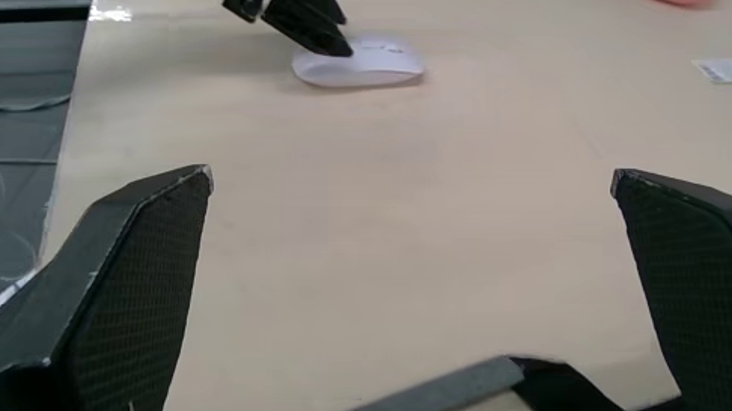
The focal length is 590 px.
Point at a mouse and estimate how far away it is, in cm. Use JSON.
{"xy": [357, 60], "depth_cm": 49.0}
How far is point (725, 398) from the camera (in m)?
0.072
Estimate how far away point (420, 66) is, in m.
0.498
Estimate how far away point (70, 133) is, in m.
0.378
